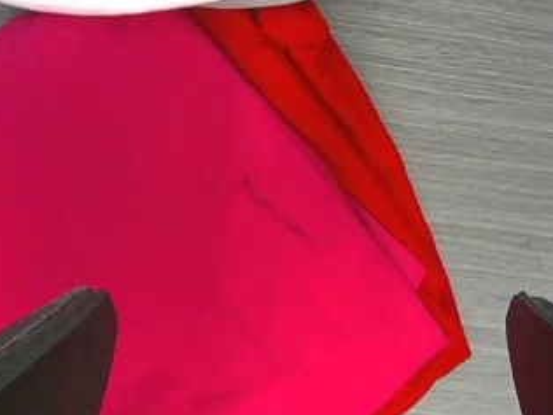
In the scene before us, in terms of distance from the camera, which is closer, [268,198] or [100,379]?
[100,379]

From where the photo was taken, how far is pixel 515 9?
30.8cm

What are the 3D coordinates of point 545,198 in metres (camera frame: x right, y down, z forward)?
(0.125, -0.004, 0.310)

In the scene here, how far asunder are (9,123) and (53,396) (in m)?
0.192

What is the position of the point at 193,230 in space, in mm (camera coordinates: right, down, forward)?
(-33, 9, 283)

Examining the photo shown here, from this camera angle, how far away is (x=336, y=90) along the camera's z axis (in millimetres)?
296

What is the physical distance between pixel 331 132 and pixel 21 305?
0.147 meters

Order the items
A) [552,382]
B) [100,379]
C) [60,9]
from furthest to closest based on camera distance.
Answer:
[60,9], [100,379], [552,382]

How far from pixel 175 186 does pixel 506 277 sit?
15.5 cm

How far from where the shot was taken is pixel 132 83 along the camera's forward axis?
0.281 m

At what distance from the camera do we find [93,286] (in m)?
0.287

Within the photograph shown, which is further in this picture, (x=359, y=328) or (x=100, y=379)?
(x=359, y=328)

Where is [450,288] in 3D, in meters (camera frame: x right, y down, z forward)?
(0.079, 0.036, 0.305)

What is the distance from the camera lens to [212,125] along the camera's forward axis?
0.927 ft

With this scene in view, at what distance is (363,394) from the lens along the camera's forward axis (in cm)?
28.3

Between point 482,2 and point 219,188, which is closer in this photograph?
point 219,188

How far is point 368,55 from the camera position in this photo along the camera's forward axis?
30.9 cm

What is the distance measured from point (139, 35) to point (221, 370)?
0.455ft

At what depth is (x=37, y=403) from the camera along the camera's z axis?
0.368ft

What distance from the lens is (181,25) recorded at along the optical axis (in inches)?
11.05

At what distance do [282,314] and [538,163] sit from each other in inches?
5.40

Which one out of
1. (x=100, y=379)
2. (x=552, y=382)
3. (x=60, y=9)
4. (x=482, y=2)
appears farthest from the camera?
(x=482, y=2)

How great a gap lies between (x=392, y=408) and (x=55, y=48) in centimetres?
20.5
